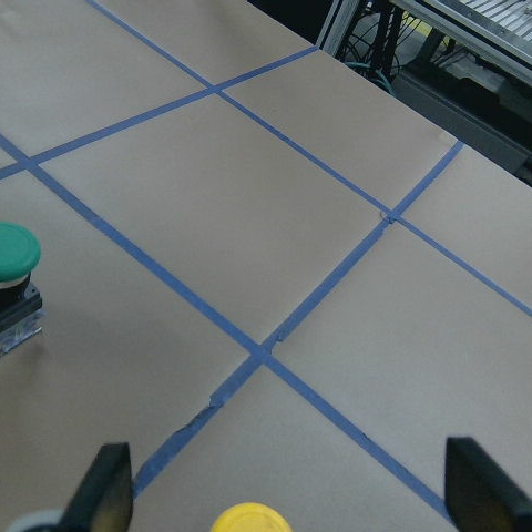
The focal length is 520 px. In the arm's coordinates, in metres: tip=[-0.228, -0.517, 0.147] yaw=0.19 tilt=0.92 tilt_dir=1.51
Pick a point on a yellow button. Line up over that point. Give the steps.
Yellow button: at (249, 515)
Going straight down, the gripper lands at: (228, 522)
Gap right in the image ~ 0.009 m
Gap up in the image ~ 0.002 m
Image right, in the arm's axes = (cos(yaw), sin(yaw)) = (cos(0.19), sin(0.19)) = (0.982, 0.189)
Image up, in the arm's axes = (-sin(yaw), cos(yaw)) = (-0.189, 0.982)
Move = gap right * image right + gap up * image up = 0.009 * (0.982, 0.189) + 0.002 * (-0.189, 0.982) = (0.008, 0.004) m
New position = tip + move = (-0.228, -0.517) + (0.008, 0.004) = (-0.220, -0.513) m
Distance to move = sqrt(0.008**2 + 0.004**2) = 0.009 m
Lined up already (within 0.02 m)? 0.009 < 0.02, so yes
